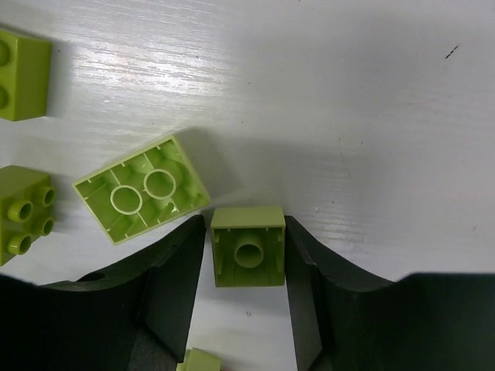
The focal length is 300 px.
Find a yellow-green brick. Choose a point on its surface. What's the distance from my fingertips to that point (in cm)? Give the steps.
Where the fingertips would meet: pixel (242, 222), depth ≈ 14.9 cm
Yellow-green brick: pixel (25, 53), depth ≈ 11.1 cm
Forward = object depth − fingertip depth = 11.1 − 14.9 = -3.8 cm
Right of the fingertips ≈ -7.9 cm
Down from the fingertips ≈ -6.7 cm
Total distance = √(forward² + right² + down²) = √((-3.8)² + (-7.9)² + (-6.7)²) = 11.0 cm
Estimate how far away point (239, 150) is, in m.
0.139
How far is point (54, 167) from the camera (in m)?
0.141
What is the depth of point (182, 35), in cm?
12.3
